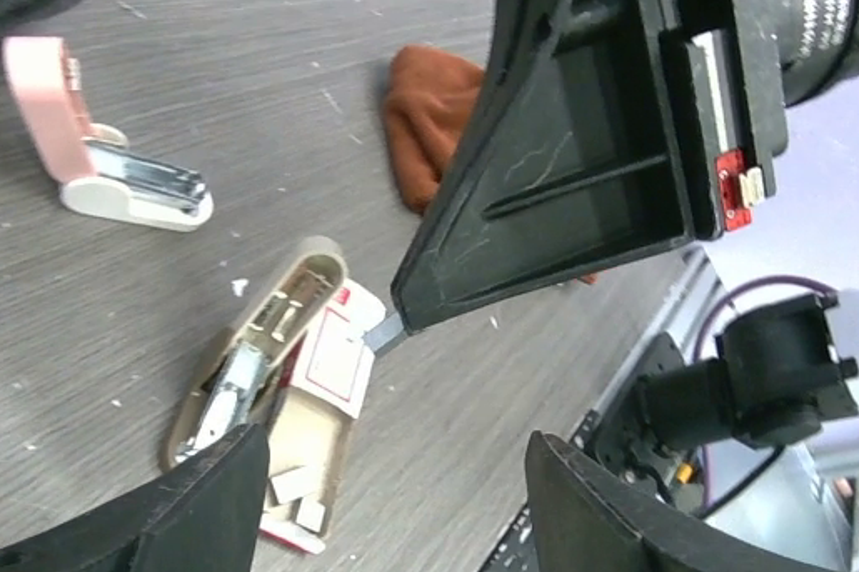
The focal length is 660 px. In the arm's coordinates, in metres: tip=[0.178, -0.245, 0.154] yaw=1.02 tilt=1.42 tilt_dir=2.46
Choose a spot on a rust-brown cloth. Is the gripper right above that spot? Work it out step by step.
Rust-brown cloth: pixel (434, 84)
Going straight down, the gripper lands at: (156, 543)
Gap right in the image ≈ 0.107 m
Gap up in the image ≈ 0.296 m
Image right, in the arm's axes = (cos(yaw), sin(yaw)) = (cos(1.02), sin(1.02)) = (0.523, 0.852)
Image up, in the arm's axes = (-sin(yaw), cos(yaw)) = (-0.852, 0.523)
Move = gap right × image right + gap up × image up = 0.107 × (0.523, 0.852) + 0.296 × (-0.852, 0.523) = (-0.196, 0.246) m
Target = tip + move = (0.178, -0.245) + (-0.196, 0.246) = (-0.018, 0.001) m
Length of the move = √((-0.196)² + 0.246²) = 0.315 m
Lined up (within 0.02 m)? 0.315 ≥ 0.02, so no
